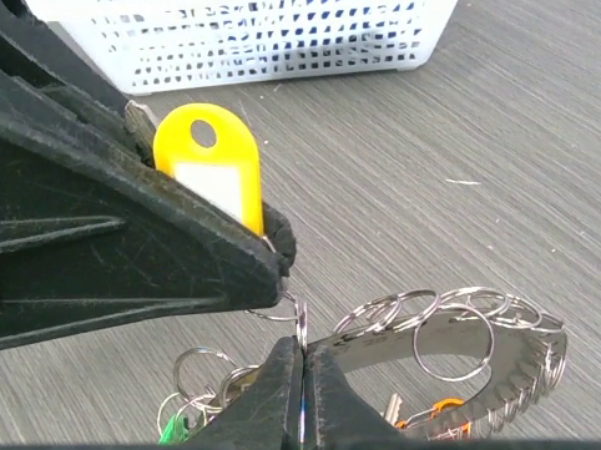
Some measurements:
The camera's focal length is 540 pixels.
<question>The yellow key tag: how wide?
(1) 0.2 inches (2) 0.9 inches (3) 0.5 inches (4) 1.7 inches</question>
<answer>(2)</answer>
